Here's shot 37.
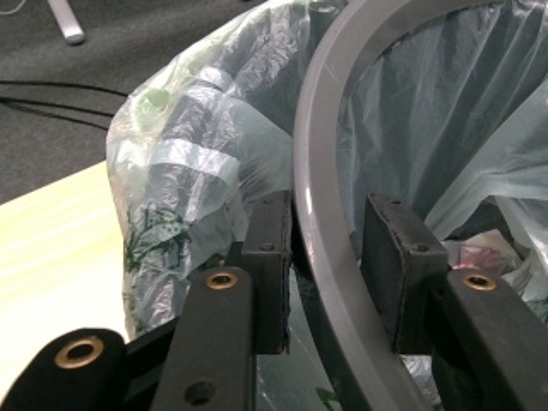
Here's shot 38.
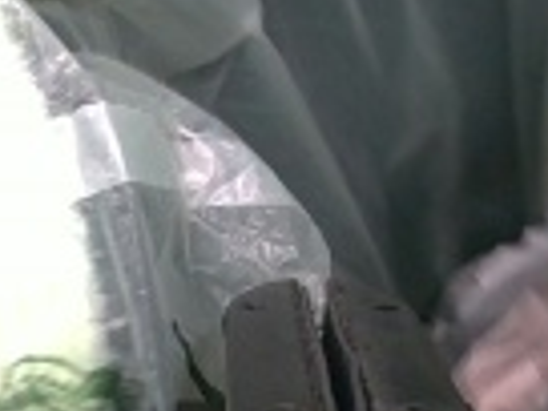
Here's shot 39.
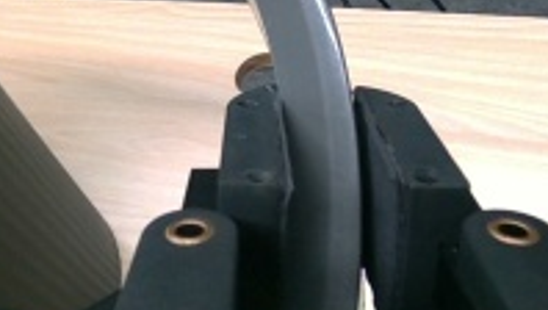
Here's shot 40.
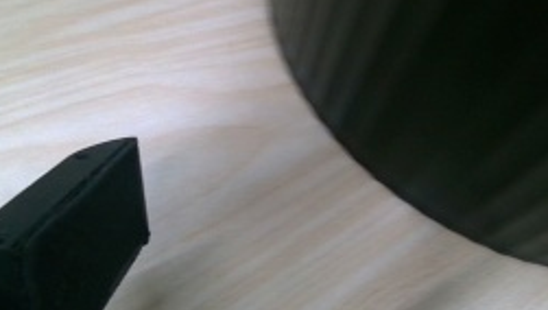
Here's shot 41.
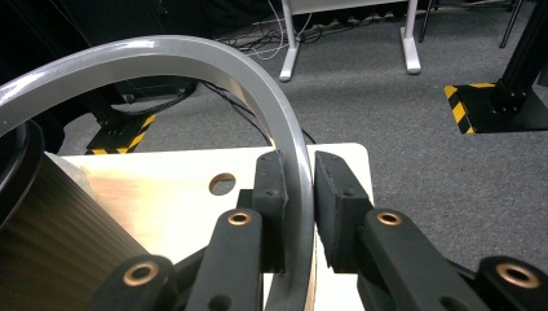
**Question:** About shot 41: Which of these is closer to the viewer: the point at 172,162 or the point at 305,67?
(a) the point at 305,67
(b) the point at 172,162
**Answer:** b

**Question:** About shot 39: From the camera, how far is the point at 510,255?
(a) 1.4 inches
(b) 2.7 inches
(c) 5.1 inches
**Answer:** b

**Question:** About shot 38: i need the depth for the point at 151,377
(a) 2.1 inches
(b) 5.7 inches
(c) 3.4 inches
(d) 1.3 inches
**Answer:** c

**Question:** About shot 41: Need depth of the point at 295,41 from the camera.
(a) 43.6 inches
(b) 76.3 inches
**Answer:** b

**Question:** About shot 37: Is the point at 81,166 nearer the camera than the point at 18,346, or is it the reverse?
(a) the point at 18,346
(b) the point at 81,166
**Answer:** a

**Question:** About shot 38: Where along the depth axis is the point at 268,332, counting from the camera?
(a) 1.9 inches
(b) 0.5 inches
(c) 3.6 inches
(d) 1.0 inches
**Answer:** c

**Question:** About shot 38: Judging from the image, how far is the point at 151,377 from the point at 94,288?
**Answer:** 0.4 inches

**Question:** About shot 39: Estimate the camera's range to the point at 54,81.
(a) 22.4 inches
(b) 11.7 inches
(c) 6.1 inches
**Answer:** a

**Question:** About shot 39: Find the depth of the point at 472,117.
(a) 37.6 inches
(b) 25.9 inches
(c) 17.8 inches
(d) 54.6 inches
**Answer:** c

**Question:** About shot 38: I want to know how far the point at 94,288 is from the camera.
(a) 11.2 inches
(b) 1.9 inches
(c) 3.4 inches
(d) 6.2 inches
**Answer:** c

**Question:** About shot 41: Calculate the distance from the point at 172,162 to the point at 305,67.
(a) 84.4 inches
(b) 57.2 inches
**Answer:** b

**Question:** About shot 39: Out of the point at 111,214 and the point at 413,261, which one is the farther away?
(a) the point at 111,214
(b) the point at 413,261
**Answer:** a

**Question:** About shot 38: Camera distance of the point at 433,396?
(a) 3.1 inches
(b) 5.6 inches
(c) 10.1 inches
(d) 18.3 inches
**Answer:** a

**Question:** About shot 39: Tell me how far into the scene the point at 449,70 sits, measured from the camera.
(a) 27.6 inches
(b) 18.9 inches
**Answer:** b

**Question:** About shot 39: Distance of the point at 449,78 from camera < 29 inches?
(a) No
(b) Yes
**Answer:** b

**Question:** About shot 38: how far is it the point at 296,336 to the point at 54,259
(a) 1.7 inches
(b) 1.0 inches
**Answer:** b

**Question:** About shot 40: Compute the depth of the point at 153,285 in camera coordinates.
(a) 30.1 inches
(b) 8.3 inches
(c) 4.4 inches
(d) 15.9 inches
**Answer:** c

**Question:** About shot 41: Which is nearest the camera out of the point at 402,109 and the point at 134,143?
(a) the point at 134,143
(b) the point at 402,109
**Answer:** b

